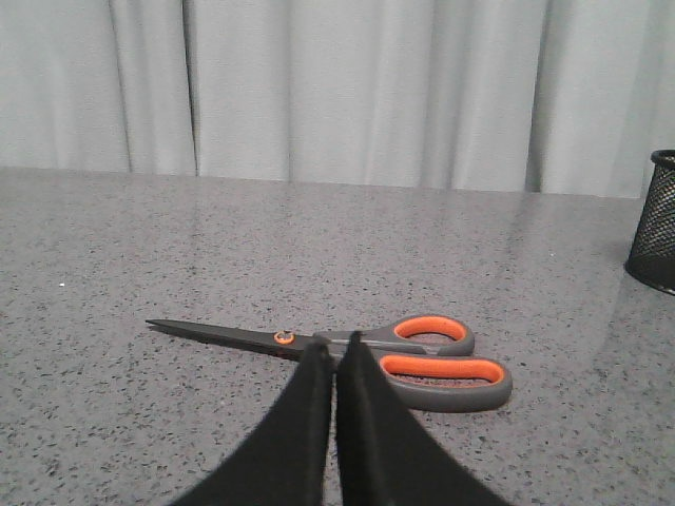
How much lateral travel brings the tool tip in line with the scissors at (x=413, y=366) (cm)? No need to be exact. The TCP must translate sideways to align with the scissors at (x=413, y=366), by 4 centimeters to the right.
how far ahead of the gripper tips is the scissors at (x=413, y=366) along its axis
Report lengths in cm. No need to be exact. The forward distance from the fingertips along the tool axis to the scissors at (x=413, y=366) is 13 centimeters.
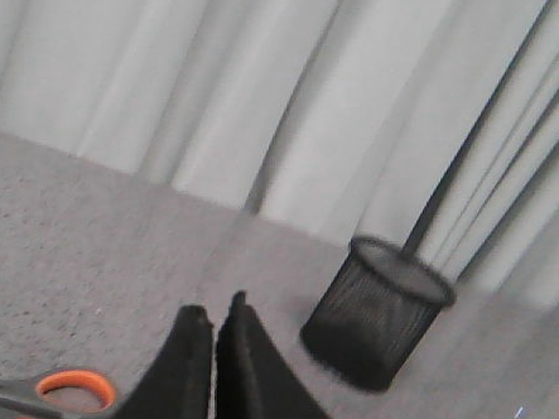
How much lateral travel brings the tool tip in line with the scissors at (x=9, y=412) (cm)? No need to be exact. The TCP must translate sideways to align with the scissors at (x=9, y=412), by 10 centimeters to the left.
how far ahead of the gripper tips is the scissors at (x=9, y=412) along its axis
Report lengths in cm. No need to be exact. The forward distance from the fingertips along the tool axis to the scissors at (x=9, y=412) is 15 centimeters.
